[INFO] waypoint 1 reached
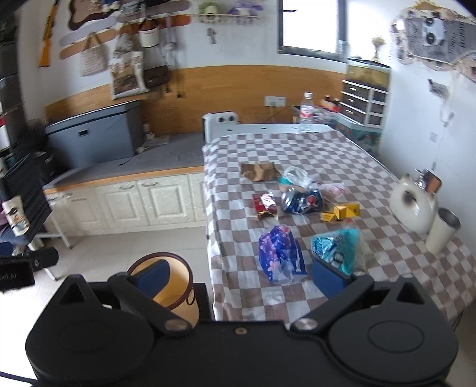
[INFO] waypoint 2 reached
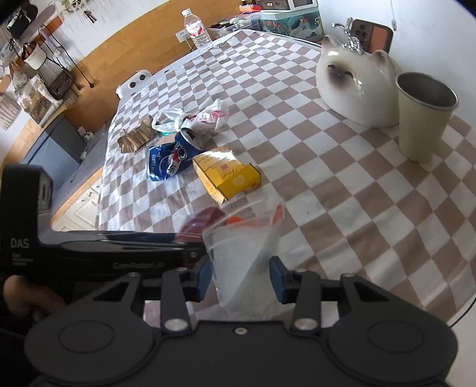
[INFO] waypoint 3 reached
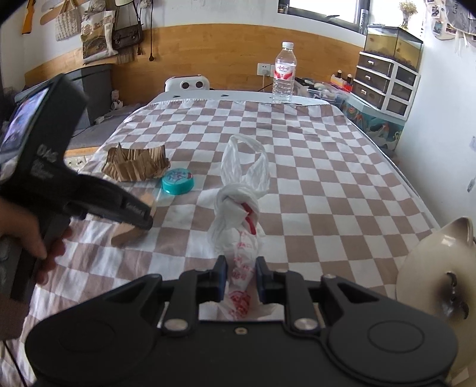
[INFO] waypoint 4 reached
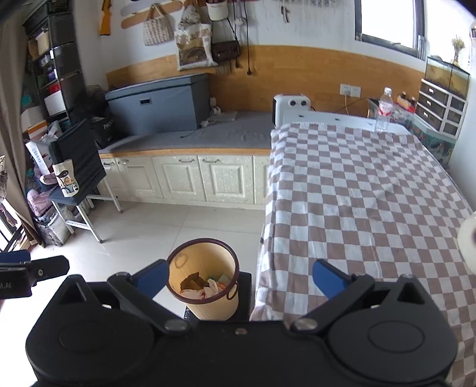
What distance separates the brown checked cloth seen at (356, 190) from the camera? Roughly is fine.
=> 21 inches
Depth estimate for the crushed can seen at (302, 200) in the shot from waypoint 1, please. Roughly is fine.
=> 21 inches
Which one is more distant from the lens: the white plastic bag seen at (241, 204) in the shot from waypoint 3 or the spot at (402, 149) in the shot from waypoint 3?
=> the spot at (402, 149) in the shot from waypoint 3
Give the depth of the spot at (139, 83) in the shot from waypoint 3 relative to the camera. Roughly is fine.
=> 47 inches
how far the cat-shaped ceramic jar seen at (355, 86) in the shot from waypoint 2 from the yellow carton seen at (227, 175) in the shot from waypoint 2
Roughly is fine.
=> 9 inches
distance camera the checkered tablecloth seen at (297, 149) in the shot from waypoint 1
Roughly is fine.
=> 34 inches
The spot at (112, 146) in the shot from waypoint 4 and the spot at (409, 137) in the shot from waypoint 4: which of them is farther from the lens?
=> the spot at (112, 146) in the shot from waypoint 4
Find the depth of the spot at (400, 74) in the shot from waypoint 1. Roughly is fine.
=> 39 inches
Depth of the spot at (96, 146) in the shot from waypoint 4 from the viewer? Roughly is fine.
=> 49 inches
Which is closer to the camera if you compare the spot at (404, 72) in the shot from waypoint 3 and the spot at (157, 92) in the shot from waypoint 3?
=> the spot at (404, 72) in the shot from waypoint 3
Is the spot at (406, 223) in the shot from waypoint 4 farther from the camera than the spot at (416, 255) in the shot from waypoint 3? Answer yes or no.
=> yes
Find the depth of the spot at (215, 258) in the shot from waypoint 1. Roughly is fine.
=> 16 inches
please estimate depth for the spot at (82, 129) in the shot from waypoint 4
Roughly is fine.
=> 42 inches
